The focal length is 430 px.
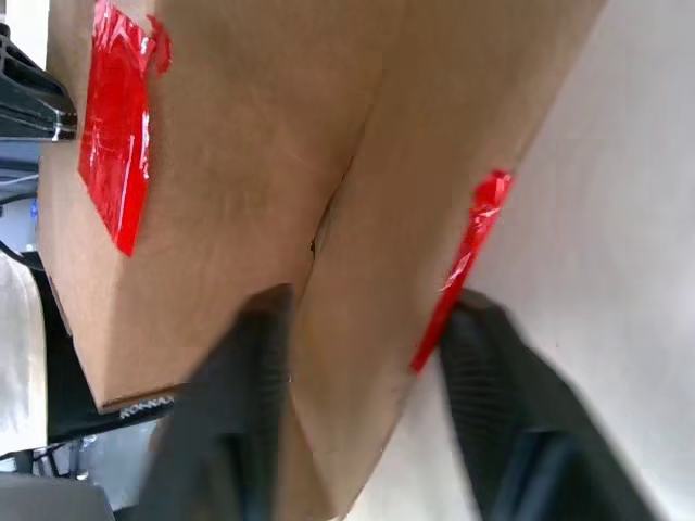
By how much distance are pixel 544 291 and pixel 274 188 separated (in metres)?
0.069

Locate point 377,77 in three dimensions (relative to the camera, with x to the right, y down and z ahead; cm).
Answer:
(1.0, -4.8, 11.2)

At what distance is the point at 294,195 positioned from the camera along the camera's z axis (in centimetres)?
11.5

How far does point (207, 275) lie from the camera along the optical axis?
10.5cm

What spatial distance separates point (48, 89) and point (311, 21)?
84 millimetres

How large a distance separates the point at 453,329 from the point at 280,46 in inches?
2.74

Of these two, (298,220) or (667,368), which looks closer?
(667,368)

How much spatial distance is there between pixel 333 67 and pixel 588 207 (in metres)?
0.067

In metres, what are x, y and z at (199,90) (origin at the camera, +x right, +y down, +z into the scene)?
(-0.027, -0.032, 0.081)

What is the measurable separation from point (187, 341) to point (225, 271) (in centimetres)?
2.0

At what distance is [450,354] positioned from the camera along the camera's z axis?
0.077 meters

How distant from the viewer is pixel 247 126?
9.5 centimetres

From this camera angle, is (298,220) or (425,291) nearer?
(425,291)

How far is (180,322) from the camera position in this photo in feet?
0.344

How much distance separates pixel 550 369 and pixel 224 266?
76mm

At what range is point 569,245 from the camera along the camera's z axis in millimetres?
94

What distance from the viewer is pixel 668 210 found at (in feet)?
0.275

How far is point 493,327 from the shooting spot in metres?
0.073

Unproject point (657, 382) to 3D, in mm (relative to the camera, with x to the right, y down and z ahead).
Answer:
(65, 26, 86)

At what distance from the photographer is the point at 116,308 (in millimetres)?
95
